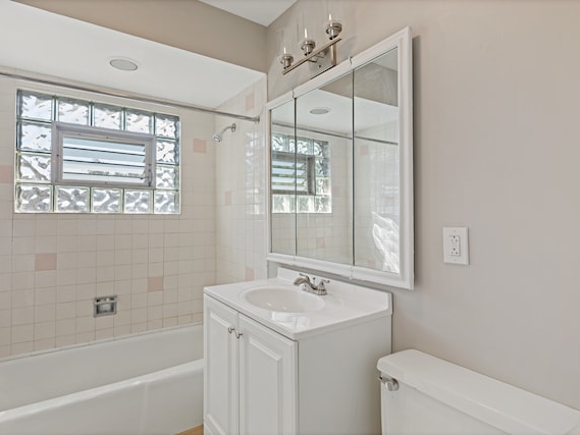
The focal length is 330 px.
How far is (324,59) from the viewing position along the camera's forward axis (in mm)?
1671

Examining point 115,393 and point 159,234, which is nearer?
point 115,393

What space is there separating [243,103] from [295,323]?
71.5 inches

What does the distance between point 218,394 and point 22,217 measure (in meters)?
1.71

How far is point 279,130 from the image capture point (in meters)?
2.04

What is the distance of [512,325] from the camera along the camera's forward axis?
1.03m

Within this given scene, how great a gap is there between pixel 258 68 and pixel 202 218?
1.31m

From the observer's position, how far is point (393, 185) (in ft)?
4.42

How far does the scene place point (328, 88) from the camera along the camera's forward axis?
5.49 feet

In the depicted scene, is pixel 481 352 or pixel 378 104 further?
pixel 378 104

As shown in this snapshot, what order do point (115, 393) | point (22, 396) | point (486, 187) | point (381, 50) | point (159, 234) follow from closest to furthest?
point (486, 187) → point (381, 50) → point (115, 393) → point (22, 396) → point (159, 234)

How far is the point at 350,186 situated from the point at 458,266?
60cm

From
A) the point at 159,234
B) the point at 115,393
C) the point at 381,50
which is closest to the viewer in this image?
the point at 381,50

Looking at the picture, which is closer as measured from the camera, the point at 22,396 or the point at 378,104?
the point at 378,104

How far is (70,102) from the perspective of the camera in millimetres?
2282

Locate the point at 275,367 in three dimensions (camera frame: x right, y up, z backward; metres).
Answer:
(-0.05, -0.53, -1.17)

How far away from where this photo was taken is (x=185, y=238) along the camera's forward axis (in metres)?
2.71

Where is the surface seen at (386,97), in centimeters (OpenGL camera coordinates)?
(40, 50, -138)

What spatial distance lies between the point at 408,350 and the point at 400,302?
18cm

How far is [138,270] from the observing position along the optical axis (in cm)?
248

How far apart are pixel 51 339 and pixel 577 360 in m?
2.73

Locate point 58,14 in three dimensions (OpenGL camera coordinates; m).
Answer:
(-1.09, 0.96, -1.50)

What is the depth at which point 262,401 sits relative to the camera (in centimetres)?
124
